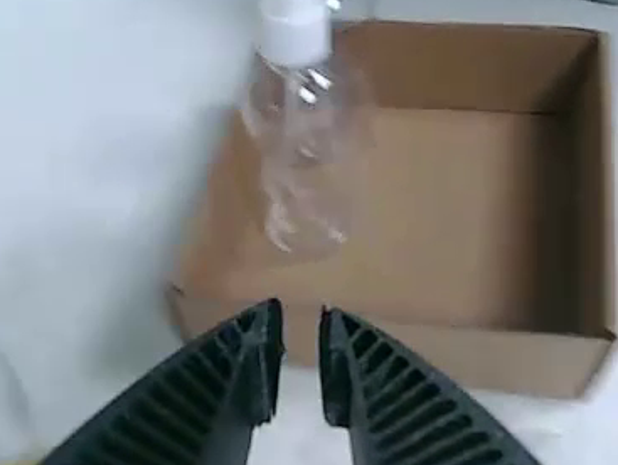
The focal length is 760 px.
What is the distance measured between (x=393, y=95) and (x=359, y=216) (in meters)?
0.082

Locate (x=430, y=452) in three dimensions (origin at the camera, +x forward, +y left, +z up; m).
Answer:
(0.098, -0.016, -0.028)

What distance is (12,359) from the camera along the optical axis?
310 millimetres

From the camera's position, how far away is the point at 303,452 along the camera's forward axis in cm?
28.4

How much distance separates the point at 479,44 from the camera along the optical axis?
0.365 m

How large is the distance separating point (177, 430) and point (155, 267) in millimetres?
241

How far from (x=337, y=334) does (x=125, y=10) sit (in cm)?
37.2

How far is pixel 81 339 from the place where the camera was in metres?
0.313

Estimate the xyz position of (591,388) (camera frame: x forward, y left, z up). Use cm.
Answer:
(28.8, -10.8, -5.9)

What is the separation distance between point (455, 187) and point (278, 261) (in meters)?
0.094

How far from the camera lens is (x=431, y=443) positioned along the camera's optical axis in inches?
3.93

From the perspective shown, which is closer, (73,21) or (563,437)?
(563,437)

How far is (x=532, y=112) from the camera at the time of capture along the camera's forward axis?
0.394 m

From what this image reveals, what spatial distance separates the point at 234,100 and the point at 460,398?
0.310m

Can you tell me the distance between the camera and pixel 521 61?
0.370m

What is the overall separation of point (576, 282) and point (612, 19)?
0.188m

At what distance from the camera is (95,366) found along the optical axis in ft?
1.004

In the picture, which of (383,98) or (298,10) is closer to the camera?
(298,10)

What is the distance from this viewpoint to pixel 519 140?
1.249 feet

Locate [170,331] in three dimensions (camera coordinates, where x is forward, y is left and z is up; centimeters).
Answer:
(32.0, 5.8, -4.1)
